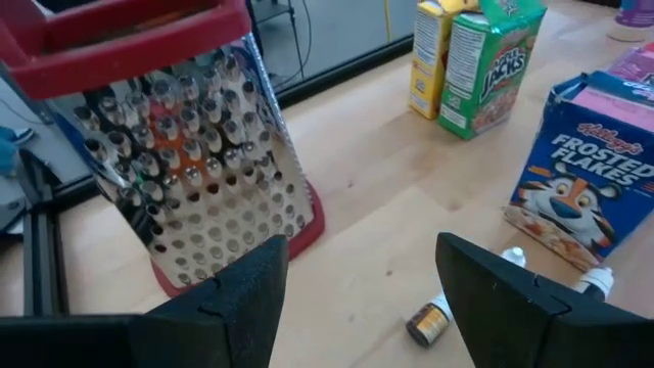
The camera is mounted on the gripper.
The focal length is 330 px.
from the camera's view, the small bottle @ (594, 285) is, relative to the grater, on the right.
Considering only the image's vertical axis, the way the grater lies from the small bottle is up.
